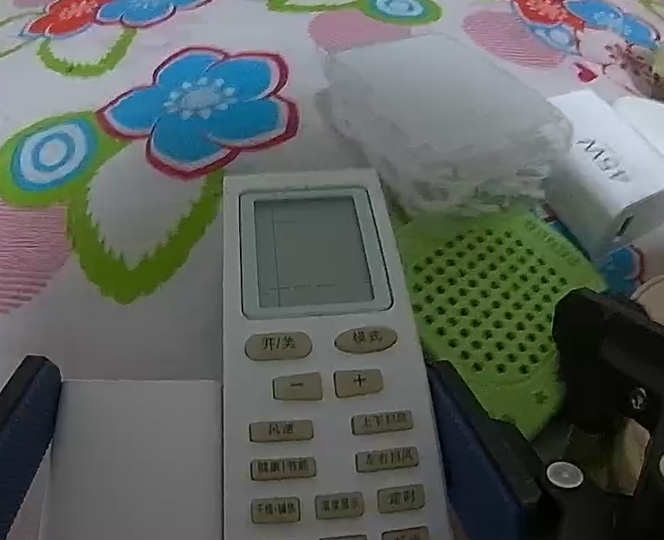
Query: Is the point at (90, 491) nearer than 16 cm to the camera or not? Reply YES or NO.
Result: YES
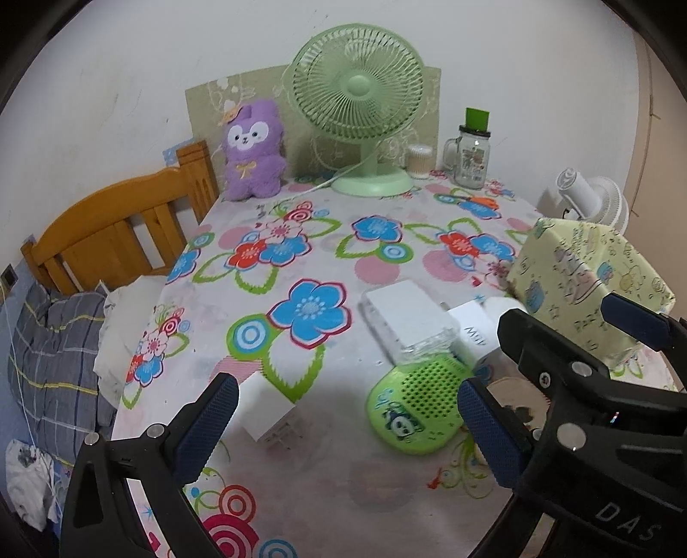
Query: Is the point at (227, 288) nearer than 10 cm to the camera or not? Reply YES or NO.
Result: NO
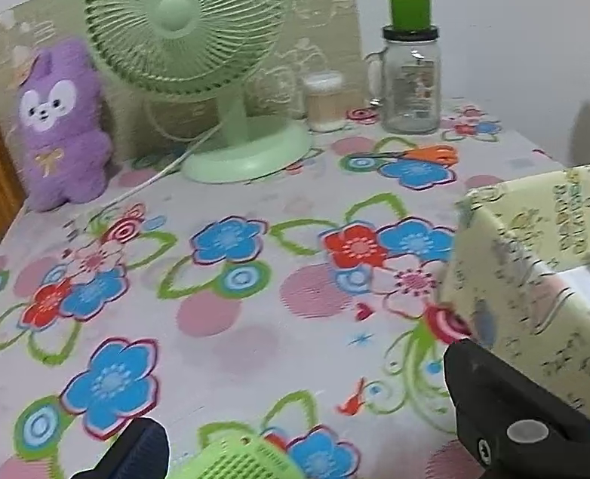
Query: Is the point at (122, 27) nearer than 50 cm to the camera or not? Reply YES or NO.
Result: YES
